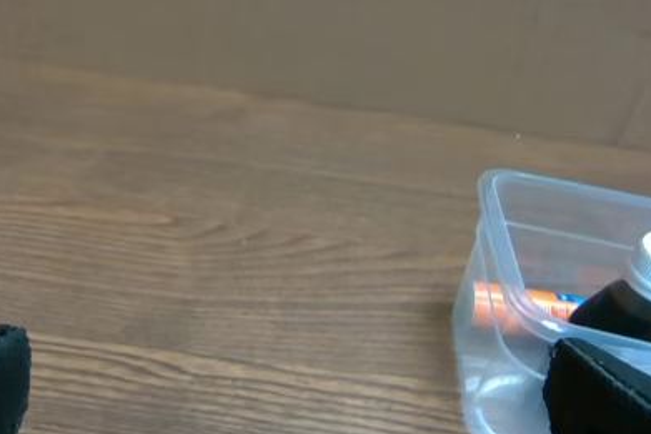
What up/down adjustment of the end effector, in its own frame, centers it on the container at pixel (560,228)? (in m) Down by 0.104 meters
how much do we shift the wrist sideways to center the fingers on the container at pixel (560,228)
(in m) Right by 0.164 meters
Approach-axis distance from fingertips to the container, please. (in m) Around 0.205 meters
